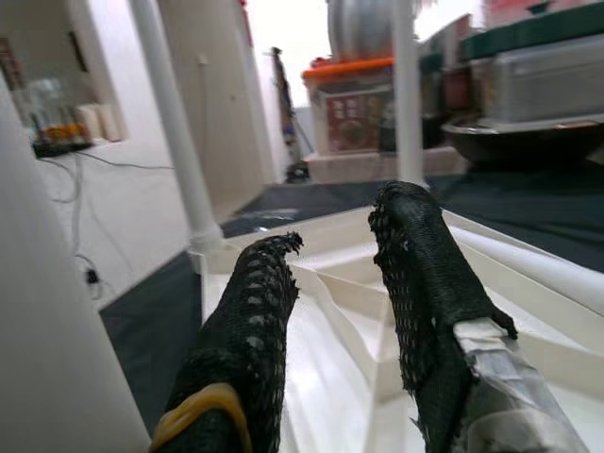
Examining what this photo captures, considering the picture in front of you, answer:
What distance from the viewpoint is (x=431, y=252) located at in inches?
2.73

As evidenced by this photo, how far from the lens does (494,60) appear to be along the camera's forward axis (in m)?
0.809

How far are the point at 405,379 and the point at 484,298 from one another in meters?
0.021

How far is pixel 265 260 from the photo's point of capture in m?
0.085

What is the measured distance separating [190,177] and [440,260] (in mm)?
524

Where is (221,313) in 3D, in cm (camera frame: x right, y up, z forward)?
(-1.4, -1.7, 6.9)

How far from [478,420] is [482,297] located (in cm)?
2.4

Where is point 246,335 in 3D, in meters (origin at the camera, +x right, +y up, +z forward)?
(-0.009, -0.019, 0.064)

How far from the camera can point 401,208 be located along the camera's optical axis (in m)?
0.081

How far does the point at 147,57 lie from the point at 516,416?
552mm

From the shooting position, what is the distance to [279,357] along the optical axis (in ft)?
0.223

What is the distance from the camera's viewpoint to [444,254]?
69mm

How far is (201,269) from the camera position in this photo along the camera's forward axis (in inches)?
20.12

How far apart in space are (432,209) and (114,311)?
18.82 inches

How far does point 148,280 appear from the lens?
530 millimetres

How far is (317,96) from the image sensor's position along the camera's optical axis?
3.868 feet

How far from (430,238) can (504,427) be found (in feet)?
0.114

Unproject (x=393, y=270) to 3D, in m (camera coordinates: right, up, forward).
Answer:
(0.019, -0.010, 0.079)
